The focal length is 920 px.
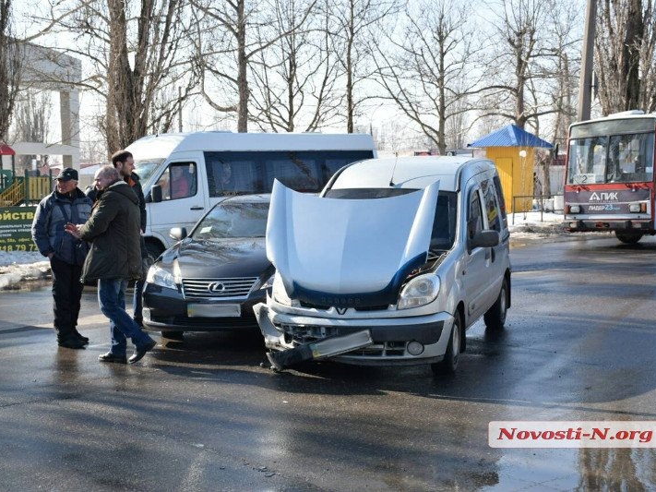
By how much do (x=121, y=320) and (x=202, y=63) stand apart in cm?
1774

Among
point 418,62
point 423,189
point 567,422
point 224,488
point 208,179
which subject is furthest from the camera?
point 418,62

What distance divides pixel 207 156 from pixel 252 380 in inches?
347

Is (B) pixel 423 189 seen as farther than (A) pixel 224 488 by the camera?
Yes

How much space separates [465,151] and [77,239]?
150ft

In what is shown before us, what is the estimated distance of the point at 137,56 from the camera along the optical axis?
22.4 m

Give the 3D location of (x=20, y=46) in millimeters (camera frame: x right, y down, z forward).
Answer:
(-7276, -4719, 21790)

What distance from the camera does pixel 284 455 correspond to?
18.5 ft

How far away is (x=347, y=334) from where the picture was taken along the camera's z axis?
7310mm

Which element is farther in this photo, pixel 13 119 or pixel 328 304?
pixel 13 119

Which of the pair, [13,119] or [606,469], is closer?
[606,469]

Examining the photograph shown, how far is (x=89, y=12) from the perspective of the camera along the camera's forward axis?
22.5 metres

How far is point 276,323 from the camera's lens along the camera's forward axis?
7.71 m

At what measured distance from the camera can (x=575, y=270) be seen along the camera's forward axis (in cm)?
1617

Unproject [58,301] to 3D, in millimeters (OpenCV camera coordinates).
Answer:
(-2750, 565, 9394)

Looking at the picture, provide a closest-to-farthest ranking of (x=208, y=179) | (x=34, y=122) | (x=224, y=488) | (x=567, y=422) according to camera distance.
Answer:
(x=224, y=488)
(x=567, y=422)
(x=208, y=179)
(x=34, y=122)

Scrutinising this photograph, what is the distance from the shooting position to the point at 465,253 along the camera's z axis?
8166mm

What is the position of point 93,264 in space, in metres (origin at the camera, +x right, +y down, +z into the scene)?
(-2.14, 0.17, 8.39)

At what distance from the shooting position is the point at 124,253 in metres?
8.42

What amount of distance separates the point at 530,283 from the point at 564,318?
136 inches

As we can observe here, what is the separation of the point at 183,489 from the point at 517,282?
10.2 m

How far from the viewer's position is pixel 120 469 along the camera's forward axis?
5.38m

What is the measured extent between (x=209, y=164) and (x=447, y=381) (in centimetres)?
930
